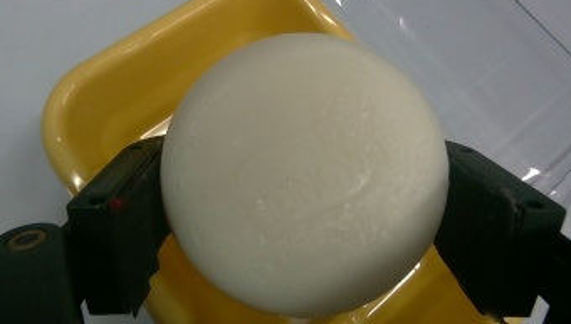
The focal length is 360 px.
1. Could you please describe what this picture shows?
A black gripper holds a round white object that looks like a bar of soap above a yellow dish, with some clear plastic on the pale surface to the right.
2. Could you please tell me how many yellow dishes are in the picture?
There is one yellow dish.
3. Where along the depth axis is the white soap bar @ (306,175), counting from the camera in inches?
2.8 in.
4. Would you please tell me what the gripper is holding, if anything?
A round white object, like a soap bar
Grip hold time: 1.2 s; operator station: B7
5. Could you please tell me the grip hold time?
1.2 s
6. Between the spot at (529,78) and the yellow dish @ (115,99), what's the distance in inches?
6.5 in.
7. Can you tell how far the spot at (560,108) is from the camera in inches?
6.3 in.
